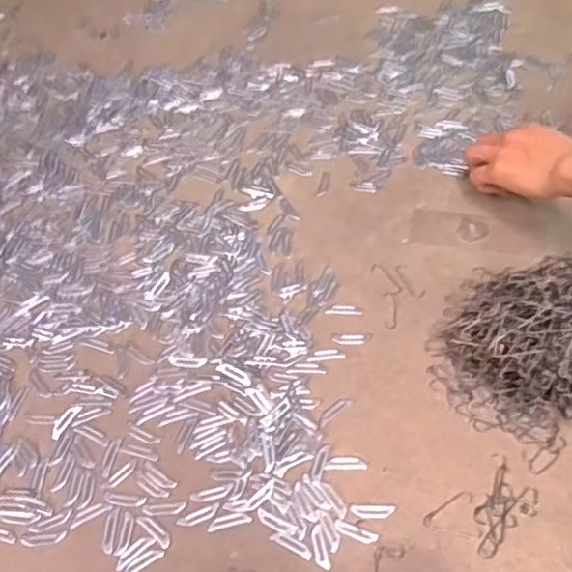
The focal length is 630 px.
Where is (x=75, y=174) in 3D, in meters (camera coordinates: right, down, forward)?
(-0.238, -0.121, 0.734)

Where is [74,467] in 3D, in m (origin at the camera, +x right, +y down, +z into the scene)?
(-0.178, 0.154, 0.514)

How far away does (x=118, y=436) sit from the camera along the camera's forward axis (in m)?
0.530

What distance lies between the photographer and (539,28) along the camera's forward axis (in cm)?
85.0

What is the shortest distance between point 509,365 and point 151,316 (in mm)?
326

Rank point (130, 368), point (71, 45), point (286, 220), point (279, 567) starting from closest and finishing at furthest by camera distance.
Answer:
point (279, 567) < point (130, 368) < point (286, 220) < point (71, 45)

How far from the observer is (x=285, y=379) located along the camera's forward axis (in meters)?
0.556

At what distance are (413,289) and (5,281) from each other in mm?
406

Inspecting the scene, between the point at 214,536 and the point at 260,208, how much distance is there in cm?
35.1

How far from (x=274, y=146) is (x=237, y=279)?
193 mm

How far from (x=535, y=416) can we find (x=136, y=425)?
338 millimetres

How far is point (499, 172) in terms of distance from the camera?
62.0 centimetres

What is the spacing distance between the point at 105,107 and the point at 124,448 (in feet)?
1.502

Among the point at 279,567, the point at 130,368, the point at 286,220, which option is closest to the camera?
the point at 279,567

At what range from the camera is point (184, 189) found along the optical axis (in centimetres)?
71.2

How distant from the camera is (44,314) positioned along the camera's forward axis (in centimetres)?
61.4

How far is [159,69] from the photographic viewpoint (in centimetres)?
84.8

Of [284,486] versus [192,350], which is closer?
[284,486]

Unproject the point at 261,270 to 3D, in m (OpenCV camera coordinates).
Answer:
(-0.025, -0.012, 0.635)

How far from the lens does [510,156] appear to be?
61.4 centimetres

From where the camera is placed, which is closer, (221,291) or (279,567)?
(279,567)

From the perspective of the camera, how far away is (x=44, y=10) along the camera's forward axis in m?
0.945

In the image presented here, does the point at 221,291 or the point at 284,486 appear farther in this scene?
the point at 221,291
